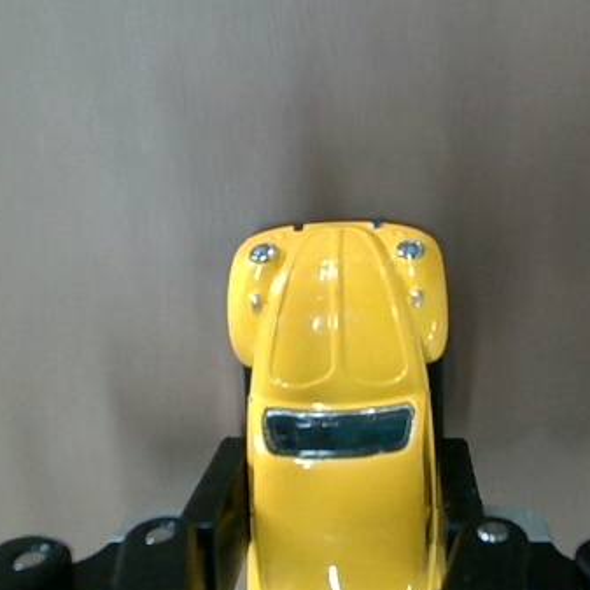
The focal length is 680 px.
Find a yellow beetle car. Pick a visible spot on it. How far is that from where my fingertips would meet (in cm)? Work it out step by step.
Where the fingertips would meet: pixel (342, 474), depth ≈ 16.4 cm
Yellow beetle car: pixel (335, 302), depth ≈ 13.5 cm
Ahead = object depth - fingertip depth = 13.5 - 16.4 = -2.9 cm
Right of the fingertips ≈ 0.0 cm
Down from the fingertips ≈ -4.6 cm
Total distance = √(ahead² + right² + down²) = √((-2.9)² + 0.0² + (-4.6)²) = 5.4 cm
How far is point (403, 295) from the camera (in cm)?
13.9
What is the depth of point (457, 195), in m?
0.156
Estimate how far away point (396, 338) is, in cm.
13.5
